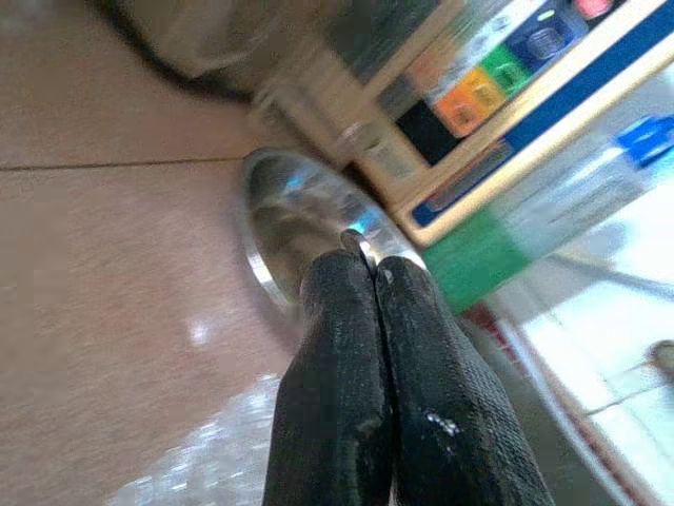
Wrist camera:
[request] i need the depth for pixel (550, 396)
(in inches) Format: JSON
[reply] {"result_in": 17.8}
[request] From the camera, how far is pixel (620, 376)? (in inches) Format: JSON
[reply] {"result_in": 19.3}
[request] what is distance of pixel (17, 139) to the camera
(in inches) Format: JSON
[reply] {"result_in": 5.9}
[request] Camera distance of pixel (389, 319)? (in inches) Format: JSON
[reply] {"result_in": 2.8}
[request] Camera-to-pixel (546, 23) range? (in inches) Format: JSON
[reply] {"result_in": 11.0}
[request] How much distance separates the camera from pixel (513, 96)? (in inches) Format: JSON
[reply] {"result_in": 11.7}
